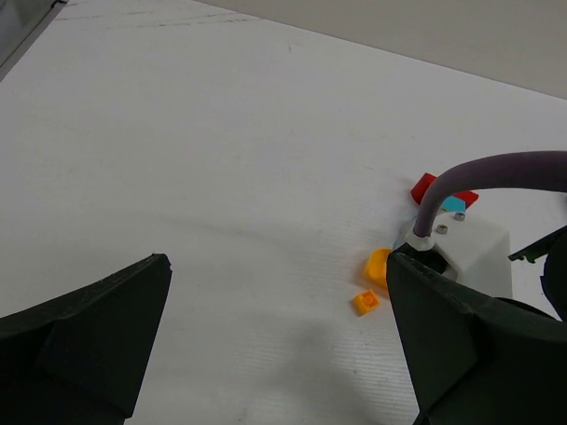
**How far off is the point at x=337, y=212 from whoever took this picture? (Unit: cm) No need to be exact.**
37 centimetres

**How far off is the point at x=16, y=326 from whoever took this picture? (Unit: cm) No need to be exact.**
8 centimetres

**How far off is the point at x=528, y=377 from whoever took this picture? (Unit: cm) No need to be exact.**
6 centimetres

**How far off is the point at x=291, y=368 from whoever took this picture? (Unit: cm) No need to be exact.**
27 centimetres

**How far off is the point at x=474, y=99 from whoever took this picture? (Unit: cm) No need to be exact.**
56 centimetres

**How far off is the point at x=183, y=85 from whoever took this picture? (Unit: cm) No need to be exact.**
43 centimetres

